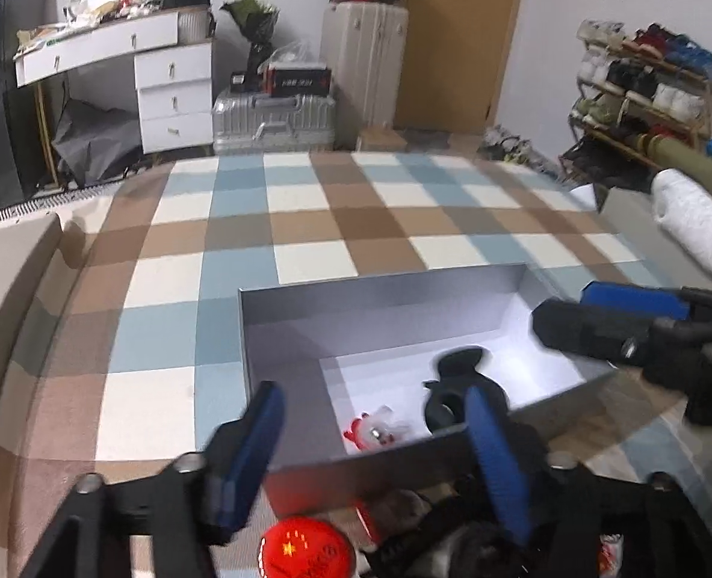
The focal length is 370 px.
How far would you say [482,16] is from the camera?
171.7 cm

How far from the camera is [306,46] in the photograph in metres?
1.429

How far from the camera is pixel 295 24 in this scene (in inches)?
60.50

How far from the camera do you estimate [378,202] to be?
0.409m

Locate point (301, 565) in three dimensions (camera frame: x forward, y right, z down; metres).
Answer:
(0.129, -0.026, 0.122)

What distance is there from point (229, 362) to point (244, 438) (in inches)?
5.83

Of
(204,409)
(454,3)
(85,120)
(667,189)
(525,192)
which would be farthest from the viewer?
(454,3)

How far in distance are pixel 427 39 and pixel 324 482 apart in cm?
228.4

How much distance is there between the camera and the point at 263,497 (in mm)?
159

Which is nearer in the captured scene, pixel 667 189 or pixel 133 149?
pixel 667 189

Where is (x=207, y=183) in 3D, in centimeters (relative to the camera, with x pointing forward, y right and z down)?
(41.7, -18.2, -13.0)

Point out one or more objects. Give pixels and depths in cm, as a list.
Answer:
- grey box (315,480): 12.5 cm

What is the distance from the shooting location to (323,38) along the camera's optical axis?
155.4 centimetres

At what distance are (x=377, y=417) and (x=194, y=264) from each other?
201 mm

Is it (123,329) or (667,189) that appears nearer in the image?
(123,329)

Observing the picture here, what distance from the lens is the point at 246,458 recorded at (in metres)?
0.079

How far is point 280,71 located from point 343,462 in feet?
4.595

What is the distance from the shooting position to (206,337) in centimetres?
23.5
